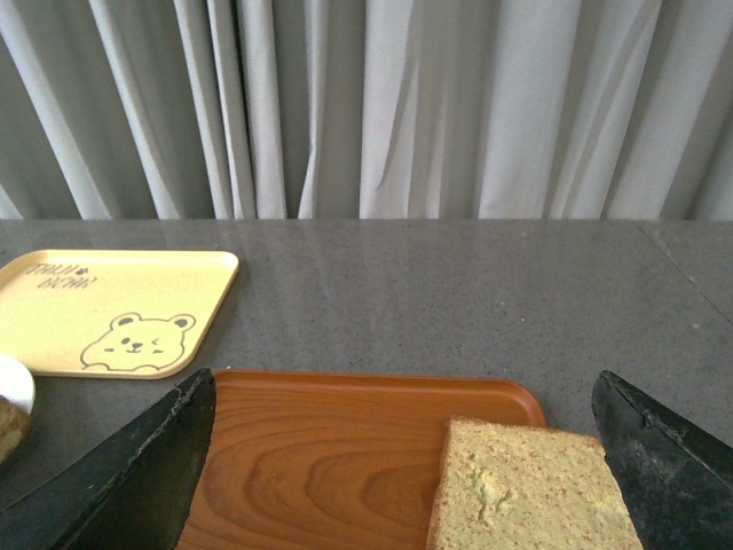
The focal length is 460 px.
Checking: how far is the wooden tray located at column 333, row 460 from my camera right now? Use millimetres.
The camera is 354mm from the wooden tray located at column 333, row 460.
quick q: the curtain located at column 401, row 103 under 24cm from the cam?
no
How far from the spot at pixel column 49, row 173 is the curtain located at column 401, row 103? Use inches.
Close to 22in.
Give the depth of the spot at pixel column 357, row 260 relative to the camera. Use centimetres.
Somewhere near 60cm.
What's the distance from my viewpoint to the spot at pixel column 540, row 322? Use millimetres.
Depth: 489mm.
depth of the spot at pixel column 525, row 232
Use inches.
It's roughly 26in from the lens.
